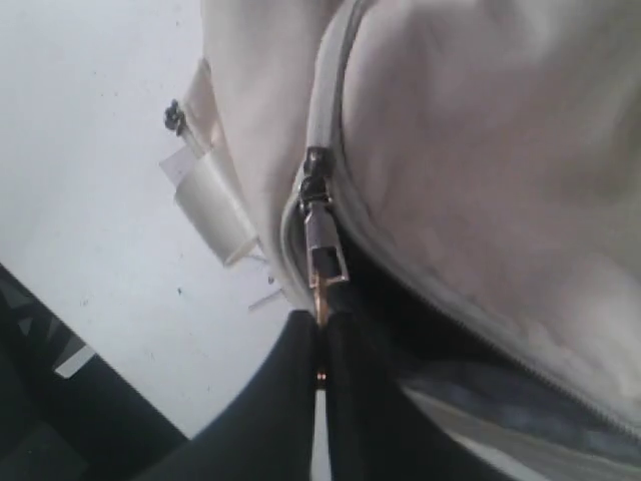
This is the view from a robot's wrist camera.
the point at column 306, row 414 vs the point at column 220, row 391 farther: The point at column 220, row 391
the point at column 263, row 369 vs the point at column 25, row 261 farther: The point at column 25, row 261
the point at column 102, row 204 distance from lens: 32.7 cm
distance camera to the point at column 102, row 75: 32.3 cm
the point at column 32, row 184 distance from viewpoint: 34.2 cm
